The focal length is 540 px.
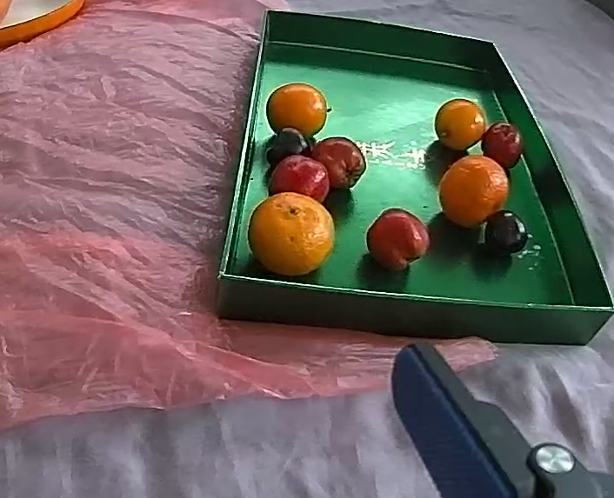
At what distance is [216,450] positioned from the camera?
21.6cm

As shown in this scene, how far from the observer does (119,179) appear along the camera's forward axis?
306mm

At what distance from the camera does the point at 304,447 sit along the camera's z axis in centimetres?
22.4

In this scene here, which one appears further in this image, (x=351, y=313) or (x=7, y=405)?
(x=351, y=313)

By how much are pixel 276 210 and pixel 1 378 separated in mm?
157

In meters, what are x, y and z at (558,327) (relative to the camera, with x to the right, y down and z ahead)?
(0.138, 0.044, 0.267)

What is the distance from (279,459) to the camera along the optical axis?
8.61 inches

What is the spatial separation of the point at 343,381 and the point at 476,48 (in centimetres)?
35.7

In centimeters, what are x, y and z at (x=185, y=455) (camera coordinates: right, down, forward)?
(-4.8, 8.9, 21.2)

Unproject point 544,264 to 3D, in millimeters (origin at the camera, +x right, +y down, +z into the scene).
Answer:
(153, 13, 318)

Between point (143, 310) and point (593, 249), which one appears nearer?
point (143, 310)

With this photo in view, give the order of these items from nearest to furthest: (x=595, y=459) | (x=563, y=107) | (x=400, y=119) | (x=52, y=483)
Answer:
1. (x=52, y=483)
2. (x=595, y=459)
3. (x=400, y=119)
4. (x=563, y=107)

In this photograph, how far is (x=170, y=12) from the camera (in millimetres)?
463

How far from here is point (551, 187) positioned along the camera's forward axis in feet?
1.132

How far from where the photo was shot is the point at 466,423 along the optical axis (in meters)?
0.090

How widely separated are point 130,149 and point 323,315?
6.58 inches

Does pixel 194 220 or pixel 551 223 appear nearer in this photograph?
pixel 194 220

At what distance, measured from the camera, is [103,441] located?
0.689 feet

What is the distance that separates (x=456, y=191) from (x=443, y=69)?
0.660 feet

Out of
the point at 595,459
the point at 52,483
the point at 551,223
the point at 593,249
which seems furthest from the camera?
the point at 551,223

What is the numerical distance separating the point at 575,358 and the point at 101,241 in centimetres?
26.9

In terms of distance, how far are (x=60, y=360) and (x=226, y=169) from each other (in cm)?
16.2

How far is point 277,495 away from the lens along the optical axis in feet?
0.678
